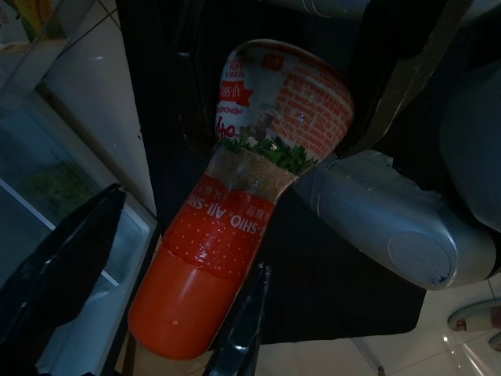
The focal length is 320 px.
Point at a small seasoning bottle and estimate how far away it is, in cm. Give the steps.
Position in the image: (284, 111)
Endpoints: (185, 358), (304, 51)
Apparent size = √((304 − 185)² + (358 − 51)²) = 329 px
Physical size ≈ 7.7 cm
Distance = focal length × physical size / apparent size = 320 × 7.7 / 329 = 7.5 cm
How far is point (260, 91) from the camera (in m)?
0.076
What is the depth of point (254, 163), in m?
0.078
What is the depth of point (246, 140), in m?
0.079
